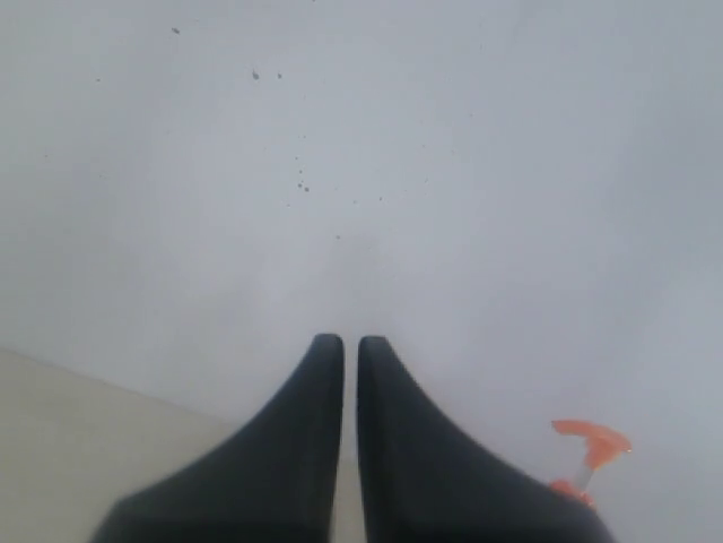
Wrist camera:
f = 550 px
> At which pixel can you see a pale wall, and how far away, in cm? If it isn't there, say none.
column 362, row 170, 65.8cm
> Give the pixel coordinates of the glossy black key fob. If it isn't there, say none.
none
